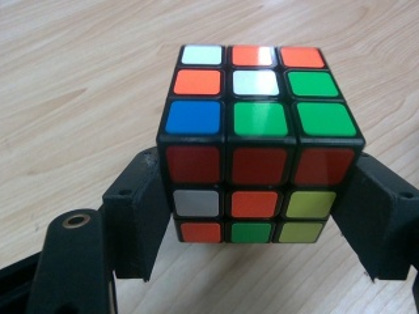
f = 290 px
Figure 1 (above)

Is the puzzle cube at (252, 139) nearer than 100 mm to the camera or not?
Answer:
yes
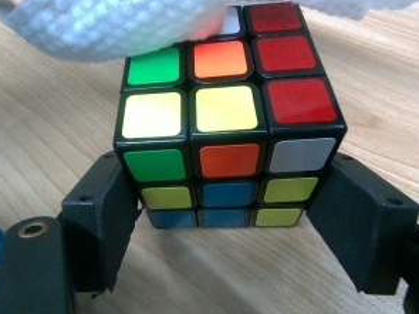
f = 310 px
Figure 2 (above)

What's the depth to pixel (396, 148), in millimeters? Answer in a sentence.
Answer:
Pixel (396, 148) lies at roughly 135 mm from the camera.
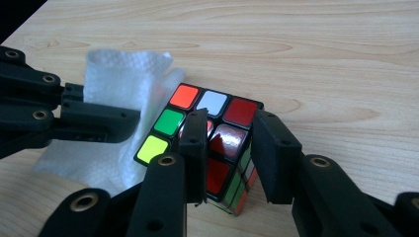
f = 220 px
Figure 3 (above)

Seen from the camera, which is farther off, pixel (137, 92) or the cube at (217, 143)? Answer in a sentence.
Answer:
Checking pixel (137, 92) against the cube at (217, 143), the farther from the camera turns out to be pixel (137, 92).
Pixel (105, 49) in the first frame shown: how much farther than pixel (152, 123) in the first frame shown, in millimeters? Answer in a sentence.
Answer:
The camera's distance to pixel (105, 49) in the first frame shown is greater than its distance to pixel (152, 123) in the first frame shown by 48 mm.
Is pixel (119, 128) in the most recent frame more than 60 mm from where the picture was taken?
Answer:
yes
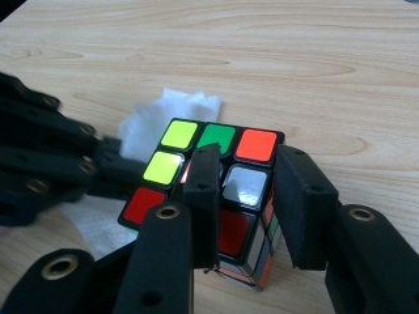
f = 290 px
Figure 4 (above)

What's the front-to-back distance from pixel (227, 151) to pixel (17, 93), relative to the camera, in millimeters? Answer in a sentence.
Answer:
Along the optical axis, pixel (17, 93) lies beyond pixel (227, 151) by 24 mm.
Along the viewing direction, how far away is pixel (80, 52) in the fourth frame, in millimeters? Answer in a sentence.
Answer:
Pixel (80, 52) in the fourth frame sits 323 mm from the camera.
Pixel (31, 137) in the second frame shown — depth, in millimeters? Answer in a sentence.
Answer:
The camera is separated from pixel (31, 137) in the second frame shown by 148 mm.
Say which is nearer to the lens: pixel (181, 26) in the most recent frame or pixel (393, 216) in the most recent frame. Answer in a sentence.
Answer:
Looking at pixel (181, 26) in the most recent frame and pixel (393, 216) in the most recent frame, the camera sits closer to pixel (393, 216) in the most recent frame.
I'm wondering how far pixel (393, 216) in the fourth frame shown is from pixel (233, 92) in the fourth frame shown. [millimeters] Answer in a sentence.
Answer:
A string stretched from pixel (233, 92) in the fourth frame shown to pixel (393, 216) in the fourth frame shown would measure 134 mm.
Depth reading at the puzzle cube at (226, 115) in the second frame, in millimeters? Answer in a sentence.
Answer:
Along the camera's viewing axis, the puzzle cube at (226, 115) in the second frame is 71 mm out.
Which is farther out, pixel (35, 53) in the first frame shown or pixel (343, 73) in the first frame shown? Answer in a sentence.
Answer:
Between pixel (35, 53) in the first frame shown and pixel (343, 73) in the first frame shown, the more distant from the lens is pixel (35, 53) in the first frame shown.
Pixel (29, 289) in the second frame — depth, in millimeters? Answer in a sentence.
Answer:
The estimated depth of pixel (29, 289) in the second frame from the camera is 47 mm.
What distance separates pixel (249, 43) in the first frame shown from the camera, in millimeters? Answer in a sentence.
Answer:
Along the camera's viewing axis, pixel (249, 43) in the first frame shown is 238 mm out.
